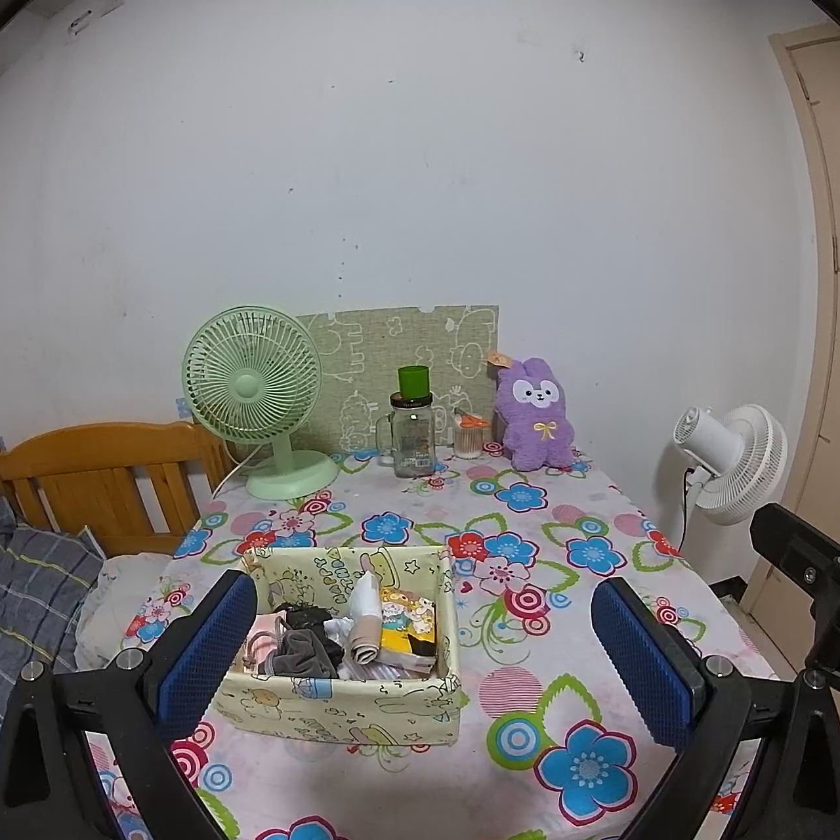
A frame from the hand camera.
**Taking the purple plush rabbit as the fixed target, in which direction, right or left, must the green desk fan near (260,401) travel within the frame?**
right

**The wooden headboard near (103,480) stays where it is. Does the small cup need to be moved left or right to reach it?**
left

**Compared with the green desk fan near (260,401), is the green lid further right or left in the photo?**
right

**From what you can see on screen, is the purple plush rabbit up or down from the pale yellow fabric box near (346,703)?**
up

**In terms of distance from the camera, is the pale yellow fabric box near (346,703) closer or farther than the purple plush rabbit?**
closer

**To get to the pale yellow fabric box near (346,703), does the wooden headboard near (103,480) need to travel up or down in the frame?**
down

